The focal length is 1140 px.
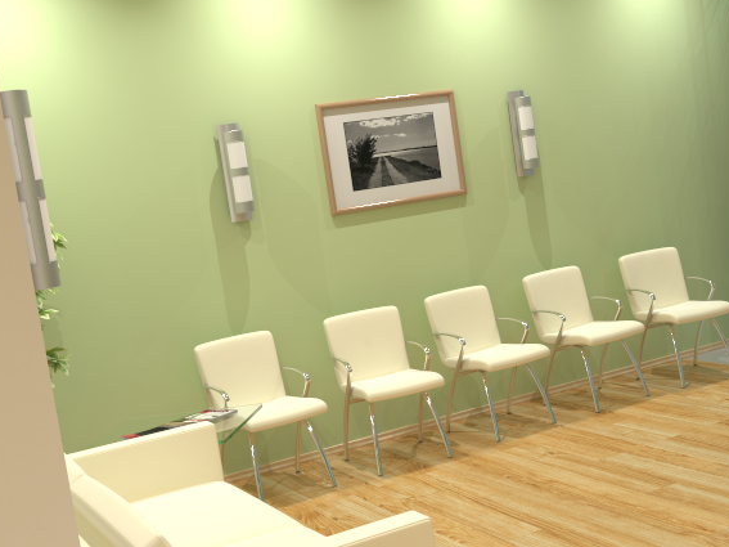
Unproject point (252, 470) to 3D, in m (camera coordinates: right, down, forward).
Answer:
(-0.68, 1.20, 6.98)

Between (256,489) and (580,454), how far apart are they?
1882 millimetres

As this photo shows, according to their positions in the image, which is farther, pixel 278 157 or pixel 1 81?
pixel 278 157

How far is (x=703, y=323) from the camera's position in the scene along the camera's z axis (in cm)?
854

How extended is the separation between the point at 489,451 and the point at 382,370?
838mm

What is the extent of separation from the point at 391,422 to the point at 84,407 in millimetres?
1961

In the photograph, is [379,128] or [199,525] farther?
[379,128]

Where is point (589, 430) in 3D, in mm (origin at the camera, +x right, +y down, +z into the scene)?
(1362, 950, 6824)

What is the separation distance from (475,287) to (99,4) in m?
2.90

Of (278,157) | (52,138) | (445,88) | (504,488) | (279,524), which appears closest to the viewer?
(279,524)

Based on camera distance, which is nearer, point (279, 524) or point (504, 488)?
point (279, 524)

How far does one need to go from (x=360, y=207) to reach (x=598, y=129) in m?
1.98

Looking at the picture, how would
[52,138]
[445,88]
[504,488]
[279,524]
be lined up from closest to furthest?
[279,524]
[504,488]
[52,138]
[445,88]

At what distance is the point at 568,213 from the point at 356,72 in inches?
73.3

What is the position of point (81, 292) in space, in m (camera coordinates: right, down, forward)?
(-1.58, 0.11, 6.52)

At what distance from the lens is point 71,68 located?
647 centimetres

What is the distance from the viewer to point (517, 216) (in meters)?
7.78

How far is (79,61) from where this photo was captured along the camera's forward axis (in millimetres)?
6485

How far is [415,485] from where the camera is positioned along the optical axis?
6245 millimetres

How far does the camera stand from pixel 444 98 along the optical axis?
24.6 feet

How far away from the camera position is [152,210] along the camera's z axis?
6.68 meters

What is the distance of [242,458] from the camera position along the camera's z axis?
6.96m

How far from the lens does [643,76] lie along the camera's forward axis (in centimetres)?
823
